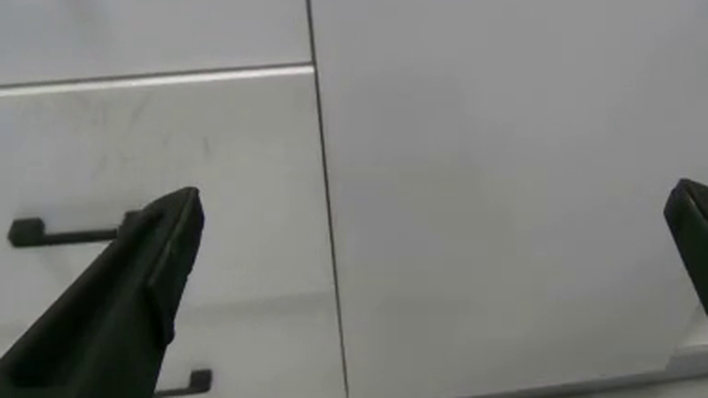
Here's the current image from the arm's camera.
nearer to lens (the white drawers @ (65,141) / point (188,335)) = white drawers @ (65,141)
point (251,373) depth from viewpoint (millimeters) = 620
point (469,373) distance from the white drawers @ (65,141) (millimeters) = 461
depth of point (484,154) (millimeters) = 486
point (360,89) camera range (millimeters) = 442
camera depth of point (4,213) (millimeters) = 472
